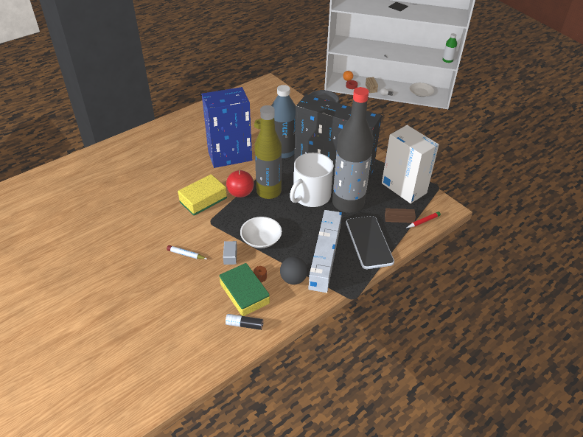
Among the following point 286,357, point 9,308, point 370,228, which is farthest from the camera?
point 286,357

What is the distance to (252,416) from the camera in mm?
1934

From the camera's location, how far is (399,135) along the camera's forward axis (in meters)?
1.282

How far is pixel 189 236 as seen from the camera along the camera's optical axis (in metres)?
1.259

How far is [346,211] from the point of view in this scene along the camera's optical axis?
1.314m

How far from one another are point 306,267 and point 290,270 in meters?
0.037

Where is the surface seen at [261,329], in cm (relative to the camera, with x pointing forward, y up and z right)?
(108.0, -20.9, -5.7)

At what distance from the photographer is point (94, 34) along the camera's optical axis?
7.365 ft

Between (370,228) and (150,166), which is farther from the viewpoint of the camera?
(150,166)

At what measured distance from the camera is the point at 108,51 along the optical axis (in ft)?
7.624

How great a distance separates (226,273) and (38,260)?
16.05 inches

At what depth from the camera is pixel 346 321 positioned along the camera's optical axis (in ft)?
7.257

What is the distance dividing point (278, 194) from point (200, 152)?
261 mm

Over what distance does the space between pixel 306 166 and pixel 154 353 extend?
1.828 ft

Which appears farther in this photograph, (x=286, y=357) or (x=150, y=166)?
(x=286, y=357)

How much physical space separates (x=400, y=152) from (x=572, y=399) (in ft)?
4.229

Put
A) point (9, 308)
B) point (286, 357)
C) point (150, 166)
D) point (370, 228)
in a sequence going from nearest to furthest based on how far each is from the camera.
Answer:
1. point (9, 308)
2. point (370, 228)
3. point (150, 166)
4. point (286, 357)

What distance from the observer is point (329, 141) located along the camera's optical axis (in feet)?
4.410

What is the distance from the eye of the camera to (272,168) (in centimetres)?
128.2

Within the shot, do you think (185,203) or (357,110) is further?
(185,203)

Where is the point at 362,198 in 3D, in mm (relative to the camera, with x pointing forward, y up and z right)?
(1303, 45, 164)

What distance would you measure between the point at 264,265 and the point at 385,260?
0.256m

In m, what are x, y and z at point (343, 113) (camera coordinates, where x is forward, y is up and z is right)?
(1.302, 0.239, 0.120)
